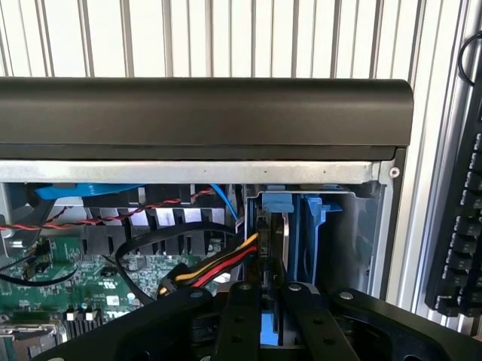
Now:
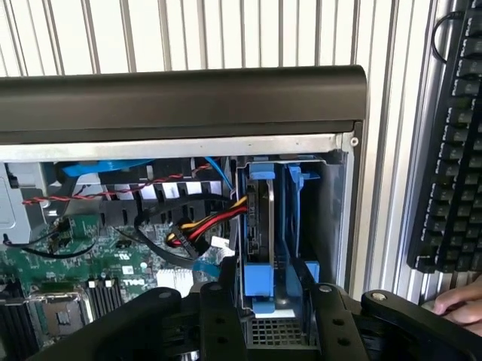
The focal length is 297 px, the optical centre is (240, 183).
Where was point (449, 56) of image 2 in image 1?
[478, 79]
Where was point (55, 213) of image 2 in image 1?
[20, 245]
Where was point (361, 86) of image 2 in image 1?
[408, 105]
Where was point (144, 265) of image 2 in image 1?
[132, 295]
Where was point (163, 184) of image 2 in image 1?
[157, 209]
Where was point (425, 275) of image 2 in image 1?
[444, 317]
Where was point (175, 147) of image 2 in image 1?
[173, 170]
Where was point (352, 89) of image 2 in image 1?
[397, 108]
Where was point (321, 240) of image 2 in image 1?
[339, 282]
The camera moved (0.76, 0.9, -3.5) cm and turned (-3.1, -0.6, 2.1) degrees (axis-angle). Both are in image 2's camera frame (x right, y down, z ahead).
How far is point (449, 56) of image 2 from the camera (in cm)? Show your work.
Match in image 1: (478, 79)
Lens distortion: small
With the camera's turn undone = (478, 79) rotated by (3.1, 0.6, -2.1) degrees = (484, 51)
Parallax in x = 484 − 449 = 35 px
Pixels from centre = 484 − 240 = 244 px
Depth = (focal length × move right − pixels from centre × move ahead) / parallax = (297 × 0.76 − 244 × (-3.5)) / 35 = (225.72 − (-854)) / 35 = 1079.72 / 35 = 30.8 cm
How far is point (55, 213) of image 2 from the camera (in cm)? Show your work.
Match in image 1: (20, 245)
Lens distortion: small
With the camera's turn undone = (20, 245) rotated by (3.1, 0.6, -2.1) degrees = (29, 236)
Parallax in x = 29 − 55 = -26 px
Pixels from centre = 29 − 240 = -211 px
Depth = (focal length × move right − pixels from centre × move ahead) / parallax = (297 × 0.76 − (-211) × (-3.5)) / (-26) = (225.72 − 738.5) / (-26) = -512.78 / (-26) = 19.7 cm
